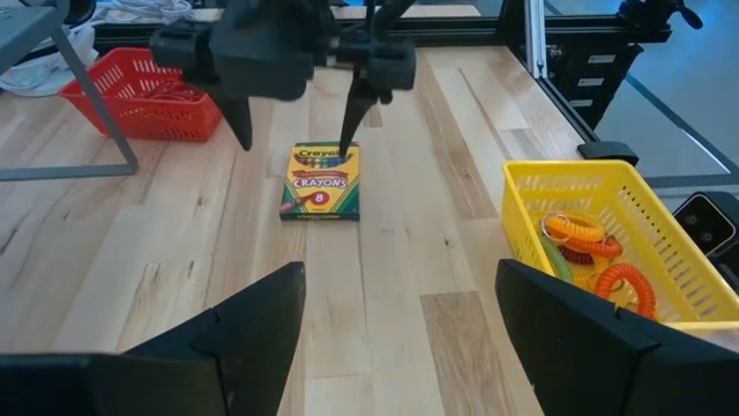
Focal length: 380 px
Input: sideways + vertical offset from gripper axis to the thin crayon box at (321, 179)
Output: 6.0 cm to the left / 4.0 cm down
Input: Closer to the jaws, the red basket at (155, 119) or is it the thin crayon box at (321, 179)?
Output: thin crayon box
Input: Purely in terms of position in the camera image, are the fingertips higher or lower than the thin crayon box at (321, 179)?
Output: lower
